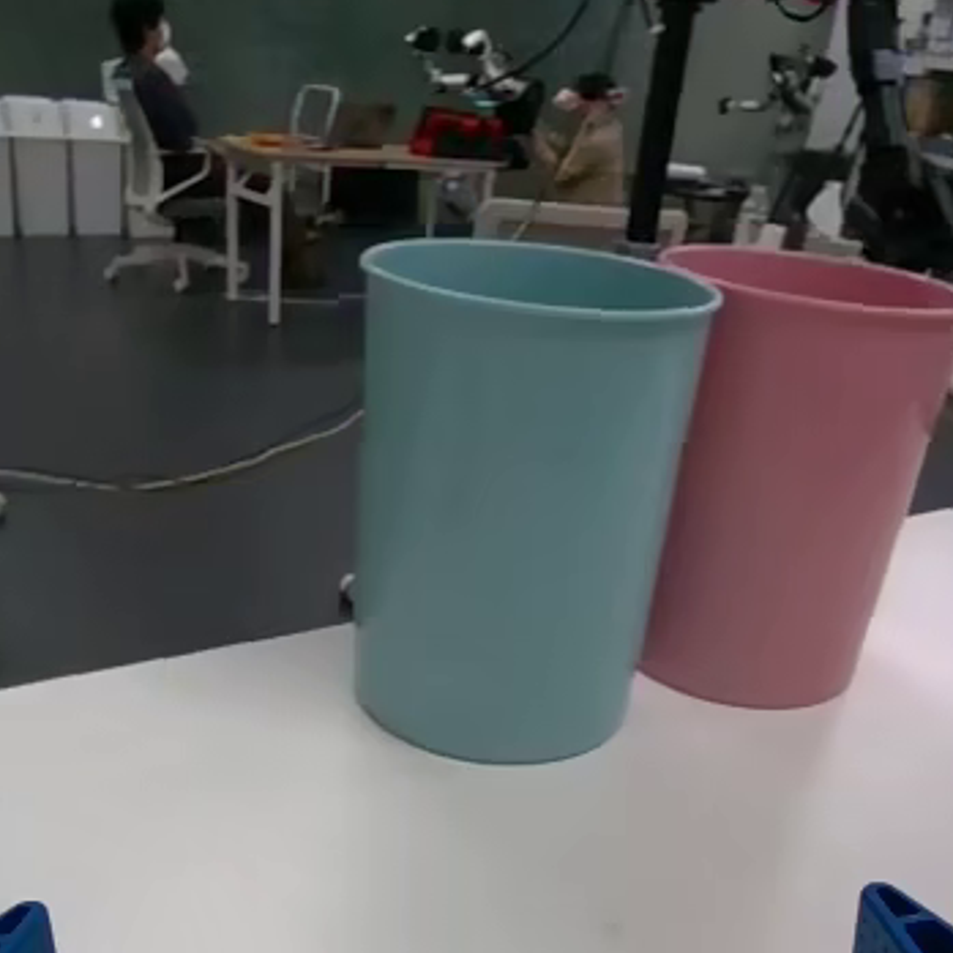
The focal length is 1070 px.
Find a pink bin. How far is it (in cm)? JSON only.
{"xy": [812, 419], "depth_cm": 51.4}
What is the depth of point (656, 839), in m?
0.482
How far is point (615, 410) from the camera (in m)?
0.445
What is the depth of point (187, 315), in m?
5.075
